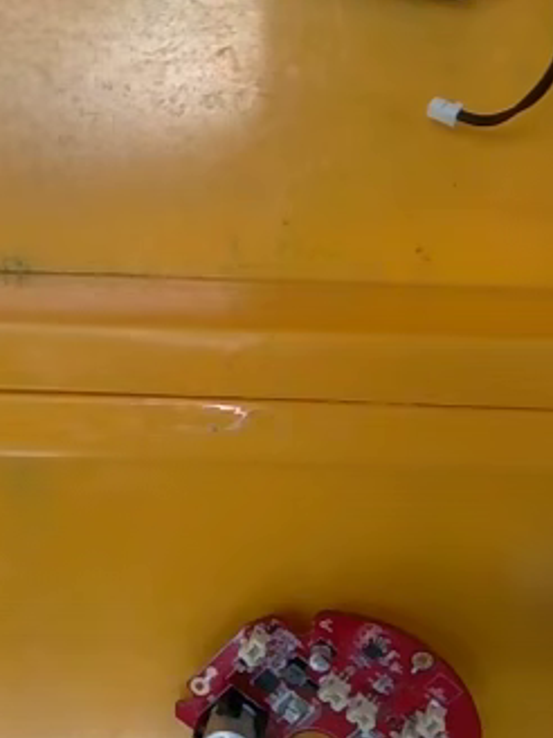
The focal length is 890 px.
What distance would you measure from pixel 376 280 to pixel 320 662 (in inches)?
4.39

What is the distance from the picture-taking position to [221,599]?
271 mm

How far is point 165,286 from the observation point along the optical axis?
0.246 metres

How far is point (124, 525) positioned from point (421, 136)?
5.58 inches

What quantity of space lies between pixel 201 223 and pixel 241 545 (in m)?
0.096

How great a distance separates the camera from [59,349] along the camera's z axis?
0.632 feet

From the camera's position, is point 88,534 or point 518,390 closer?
point 518,390

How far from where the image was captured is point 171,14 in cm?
24.0

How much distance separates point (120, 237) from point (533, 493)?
0.467 feet

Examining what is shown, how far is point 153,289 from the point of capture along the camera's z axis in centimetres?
24.3

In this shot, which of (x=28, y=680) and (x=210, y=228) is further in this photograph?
(x=28, y=680)

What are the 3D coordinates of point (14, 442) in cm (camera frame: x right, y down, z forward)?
(-5.8, 1.6, 19.6)

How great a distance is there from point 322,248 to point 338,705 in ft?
0.437

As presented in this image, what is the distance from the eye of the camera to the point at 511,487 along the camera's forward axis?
0.860 ft

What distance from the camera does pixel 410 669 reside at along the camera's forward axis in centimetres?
25.8

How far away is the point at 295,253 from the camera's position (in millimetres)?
251

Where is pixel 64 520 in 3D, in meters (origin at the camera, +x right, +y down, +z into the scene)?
(-0.064, 0.046, 0.267)

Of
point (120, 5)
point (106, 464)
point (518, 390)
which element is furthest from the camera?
point (106, 464)

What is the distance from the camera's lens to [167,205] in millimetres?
249

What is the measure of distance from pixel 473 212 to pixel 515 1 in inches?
2.18

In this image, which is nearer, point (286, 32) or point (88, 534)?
point (286, 32)

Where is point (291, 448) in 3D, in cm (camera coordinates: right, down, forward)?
(0.3, 1.8, 19.4)

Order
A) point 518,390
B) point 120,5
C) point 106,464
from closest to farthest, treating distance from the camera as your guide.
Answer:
point 518,390, point 120,5, point 106,464
